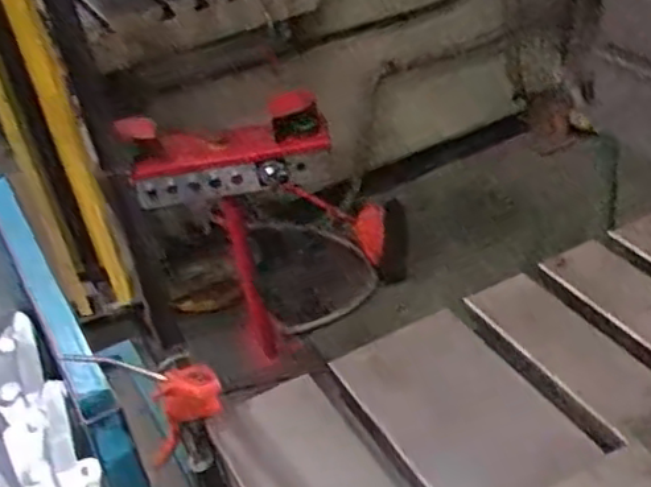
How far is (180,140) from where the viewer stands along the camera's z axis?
69.84 inches

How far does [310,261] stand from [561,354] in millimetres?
1570

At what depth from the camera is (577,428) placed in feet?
2.476

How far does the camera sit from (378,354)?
85.1cm

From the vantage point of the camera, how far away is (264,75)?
7.067 ft

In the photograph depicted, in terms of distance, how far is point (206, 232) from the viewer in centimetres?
225.3

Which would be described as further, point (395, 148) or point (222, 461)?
point (395, 148)

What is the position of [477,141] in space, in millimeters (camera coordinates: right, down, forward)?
(436, -292, 2432)

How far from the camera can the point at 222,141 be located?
1731mm

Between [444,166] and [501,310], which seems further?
[444,166]

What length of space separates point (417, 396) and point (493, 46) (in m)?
1.650

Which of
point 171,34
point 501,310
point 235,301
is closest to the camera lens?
point 501,310

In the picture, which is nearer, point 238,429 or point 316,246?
point 238,429

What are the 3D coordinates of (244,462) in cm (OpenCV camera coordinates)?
(-7.4, 20.1, 78.2)

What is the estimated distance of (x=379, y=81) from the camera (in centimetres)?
225.1

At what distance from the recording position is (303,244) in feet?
7.927

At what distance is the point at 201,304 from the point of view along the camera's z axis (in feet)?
7.362

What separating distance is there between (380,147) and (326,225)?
269mm

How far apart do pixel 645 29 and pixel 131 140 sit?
156.3 centimetres

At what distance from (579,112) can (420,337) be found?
1667 millimetres

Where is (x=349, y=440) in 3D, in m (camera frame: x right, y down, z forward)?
(0.022, 0.181, 0.784)

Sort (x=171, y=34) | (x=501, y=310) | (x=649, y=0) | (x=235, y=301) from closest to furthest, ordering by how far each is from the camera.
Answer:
(x=649, y=0)
(x=501, y=310)
(x=171, y=34)
(x=235, y=301)

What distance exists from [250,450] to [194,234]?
4.953 ft
